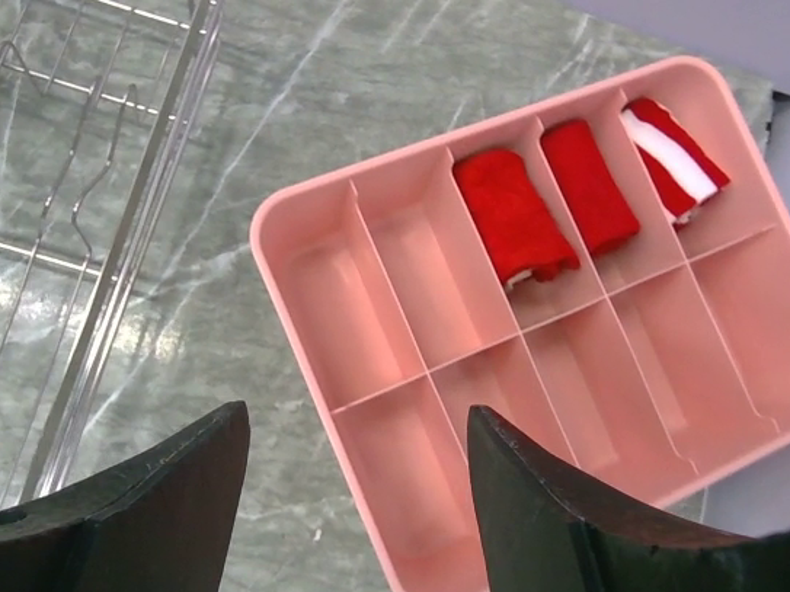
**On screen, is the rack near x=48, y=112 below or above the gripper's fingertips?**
Above.

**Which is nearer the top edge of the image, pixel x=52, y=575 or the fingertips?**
The fingertips.

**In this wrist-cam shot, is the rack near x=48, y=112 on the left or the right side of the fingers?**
Left.

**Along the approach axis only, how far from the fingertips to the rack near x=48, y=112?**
273 mm.

